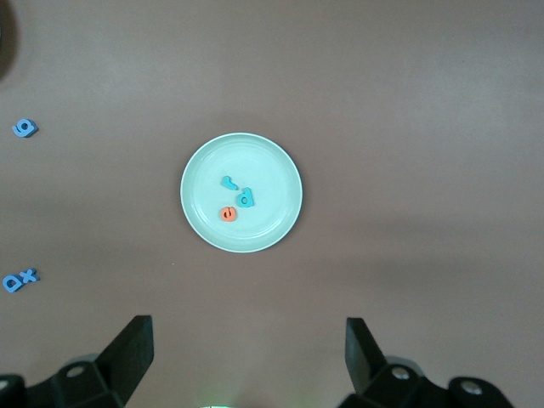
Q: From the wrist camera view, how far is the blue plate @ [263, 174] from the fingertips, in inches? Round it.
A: 16 in.
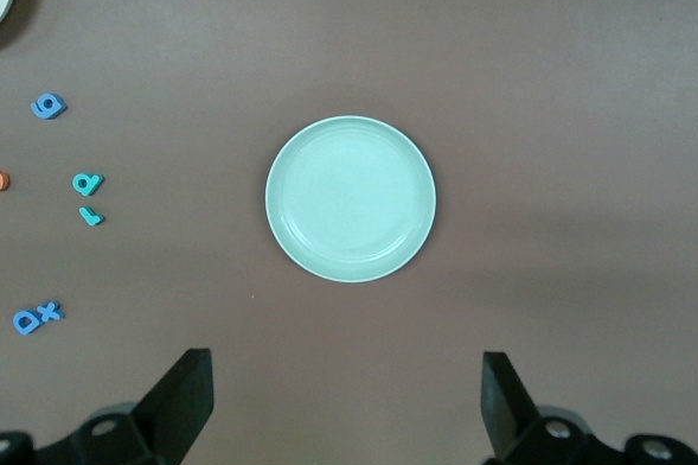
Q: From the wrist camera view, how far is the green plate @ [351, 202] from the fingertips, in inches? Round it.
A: 16 in.
